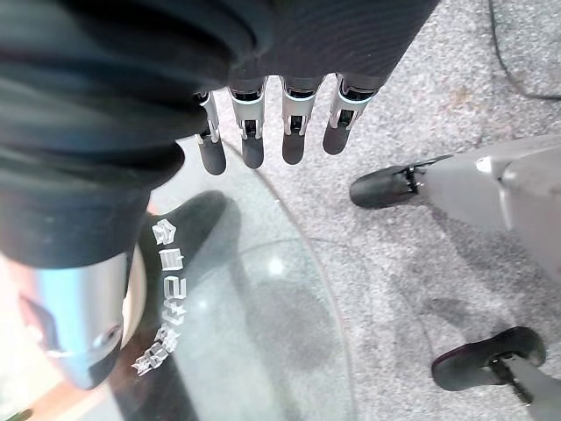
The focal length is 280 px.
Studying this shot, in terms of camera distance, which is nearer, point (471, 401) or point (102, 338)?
point (102, 338)

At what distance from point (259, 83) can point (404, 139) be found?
530 mm

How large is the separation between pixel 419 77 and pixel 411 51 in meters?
0.05

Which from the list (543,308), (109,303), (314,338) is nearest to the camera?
(109,303)

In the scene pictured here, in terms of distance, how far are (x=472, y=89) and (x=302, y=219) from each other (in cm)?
39.8

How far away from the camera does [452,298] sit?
21.76 inches

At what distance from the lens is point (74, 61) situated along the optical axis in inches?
1.40

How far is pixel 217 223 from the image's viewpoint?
0.27 metres

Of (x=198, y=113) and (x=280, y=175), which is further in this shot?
(x=280, y=175)

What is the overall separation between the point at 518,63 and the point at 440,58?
13.0 cm

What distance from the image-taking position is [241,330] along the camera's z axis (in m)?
0.28

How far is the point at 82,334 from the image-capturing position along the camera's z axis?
0.206ft

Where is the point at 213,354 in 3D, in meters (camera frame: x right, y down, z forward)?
(-0.054, 0.132, 0.284)

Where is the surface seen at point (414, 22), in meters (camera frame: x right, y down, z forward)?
(0.033, -0.045, 0.062)

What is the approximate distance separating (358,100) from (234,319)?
228 millimetres

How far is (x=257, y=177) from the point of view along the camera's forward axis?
0.26 meters

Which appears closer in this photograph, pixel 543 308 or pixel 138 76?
pixel 138 76

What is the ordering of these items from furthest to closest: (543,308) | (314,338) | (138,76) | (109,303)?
1. (543,308)
2. (314,338)
3. (109,303)
4. (138,76)

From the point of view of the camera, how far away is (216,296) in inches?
10.95

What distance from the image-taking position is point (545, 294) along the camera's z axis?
1.660 ft

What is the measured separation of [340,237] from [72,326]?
581 mm

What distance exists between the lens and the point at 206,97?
93 mm

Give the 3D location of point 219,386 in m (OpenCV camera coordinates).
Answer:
(-0.048, 0.165, 0.286)
